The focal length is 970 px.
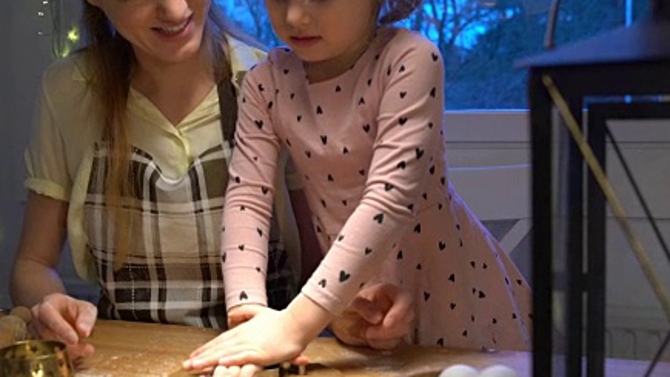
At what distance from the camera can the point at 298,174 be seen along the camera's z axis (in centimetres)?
154

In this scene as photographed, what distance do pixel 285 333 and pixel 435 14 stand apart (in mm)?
1463

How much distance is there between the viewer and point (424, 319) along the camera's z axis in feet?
4.59

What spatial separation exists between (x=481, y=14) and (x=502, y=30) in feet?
0.22

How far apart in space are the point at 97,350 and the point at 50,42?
1.55m

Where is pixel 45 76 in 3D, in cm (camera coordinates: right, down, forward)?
(-49, -19, 164)

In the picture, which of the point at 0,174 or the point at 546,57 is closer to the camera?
the point at 546,57

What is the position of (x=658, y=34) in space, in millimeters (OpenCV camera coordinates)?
(206, -98, 618)

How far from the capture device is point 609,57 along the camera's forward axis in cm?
61

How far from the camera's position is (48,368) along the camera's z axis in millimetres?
1010

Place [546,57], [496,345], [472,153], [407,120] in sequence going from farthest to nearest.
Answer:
1. [472,153]
2. [496,345]
3. [407,120]
4. [546,57]

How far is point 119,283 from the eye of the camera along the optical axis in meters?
1.59

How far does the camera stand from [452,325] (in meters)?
1.39

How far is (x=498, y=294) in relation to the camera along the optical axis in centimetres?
141

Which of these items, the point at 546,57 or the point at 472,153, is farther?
the point at 472,153

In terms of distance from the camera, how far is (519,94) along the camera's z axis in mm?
2382

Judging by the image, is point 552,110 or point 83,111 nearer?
point 552,110

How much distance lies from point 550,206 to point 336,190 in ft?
2.19

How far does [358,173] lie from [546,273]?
2.02 feet

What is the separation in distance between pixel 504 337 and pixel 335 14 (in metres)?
0.54

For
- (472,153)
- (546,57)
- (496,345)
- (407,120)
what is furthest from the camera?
(472,153)

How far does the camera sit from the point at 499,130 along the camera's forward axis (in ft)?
7.65

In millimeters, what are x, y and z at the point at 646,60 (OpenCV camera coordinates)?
(188, -77, 588)
